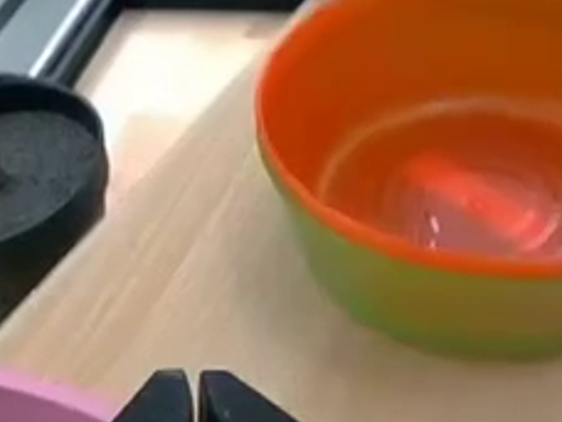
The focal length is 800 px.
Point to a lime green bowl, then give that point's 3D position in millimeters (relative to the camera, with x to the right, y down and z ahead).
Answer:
(484, 297), at (44, 20, 191)

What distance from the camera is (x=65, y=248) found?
357 mm

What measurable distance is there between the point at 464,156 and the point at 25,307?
14.3cm

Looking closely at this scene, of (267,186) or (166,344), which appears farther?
(267,186)

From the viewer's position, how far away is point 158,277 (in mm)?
247

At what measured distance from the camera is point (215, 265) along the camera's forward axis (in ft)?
0.816

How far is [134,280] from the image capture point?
0.809 feet

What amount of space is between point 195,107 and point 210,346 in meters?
0.328

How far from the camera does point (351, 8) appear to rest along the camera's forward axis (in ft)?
0.816

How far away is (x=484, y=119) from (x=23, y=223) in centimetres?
20.3

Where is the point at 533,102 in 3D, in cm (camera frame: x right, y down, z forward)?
(7.4, -3.2, 26.5)

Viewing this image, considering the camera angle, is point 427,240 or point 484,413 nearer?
point 484,413

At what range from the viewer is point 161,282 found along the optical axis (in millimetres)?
245

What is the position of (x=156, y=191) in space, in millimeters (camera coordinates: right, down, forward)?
(-43, -7, 274)

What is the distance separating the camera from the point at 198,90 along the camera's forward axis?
0.546 m

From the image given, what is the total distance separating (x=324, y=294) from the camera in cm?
23.7

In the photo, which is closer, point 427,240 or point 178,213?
point 427,240
